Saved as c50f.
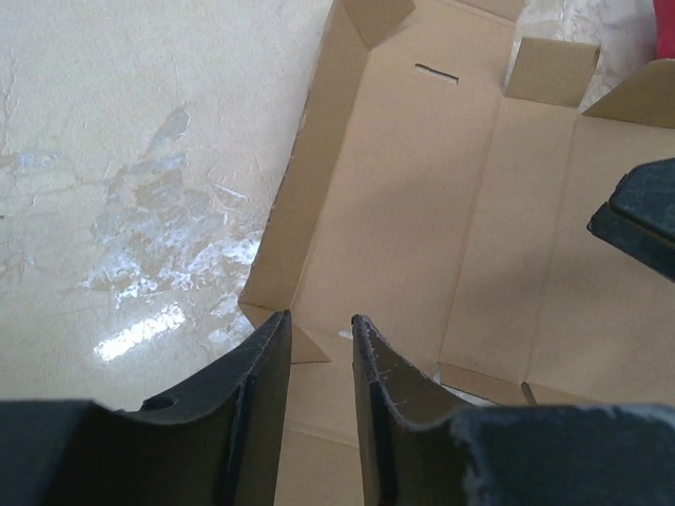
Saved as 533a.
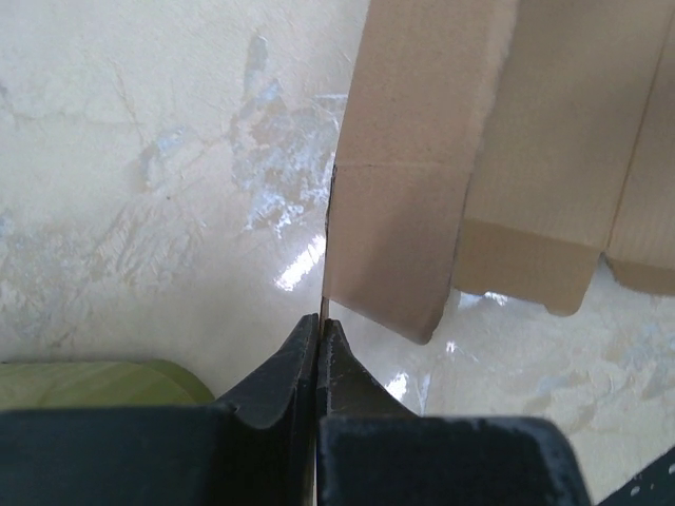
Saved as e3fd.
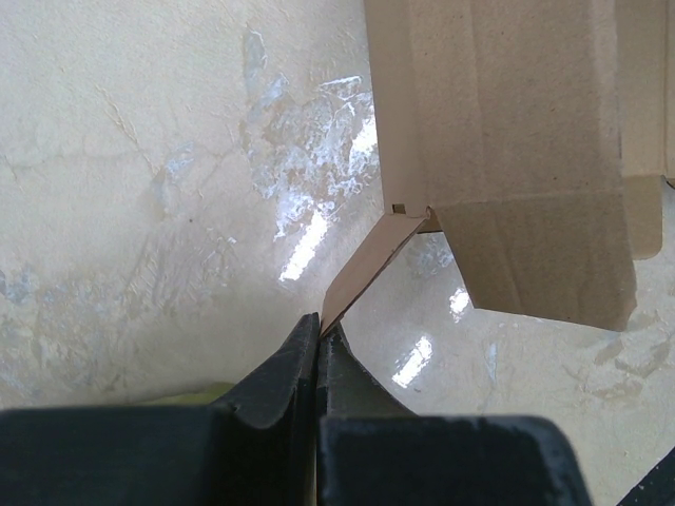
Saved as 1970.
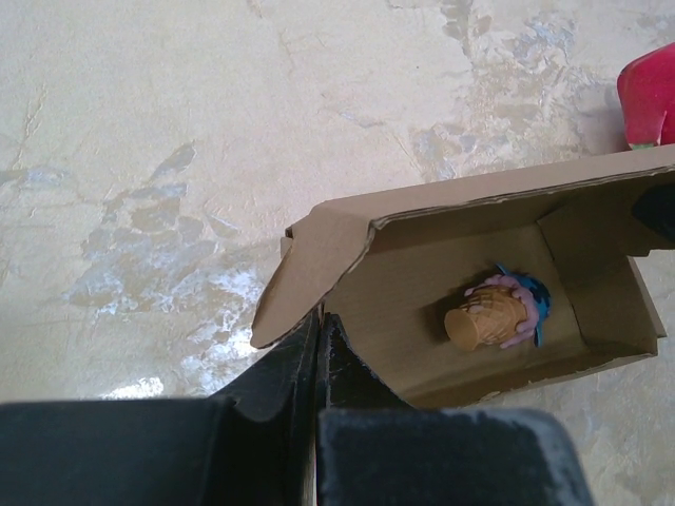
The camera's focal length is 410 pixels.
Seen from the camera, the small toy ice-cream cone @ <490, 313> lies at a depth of 222mm.
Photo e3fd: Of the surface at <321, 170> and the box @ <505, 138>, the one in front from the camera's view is the box @ <505, 138>.
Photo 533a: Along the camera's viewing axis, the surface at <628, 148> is 197mm out.
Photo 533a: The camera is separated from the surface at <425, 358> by 249mm.
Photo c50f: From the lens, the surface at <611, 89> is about 280mm away.
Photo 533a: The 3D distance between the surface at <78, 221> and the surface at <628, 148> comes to 335mm.
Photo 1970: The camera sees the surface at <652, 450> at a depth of 243mm.
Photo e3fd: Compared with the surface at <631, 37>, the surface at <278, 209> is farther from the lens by 60mm.
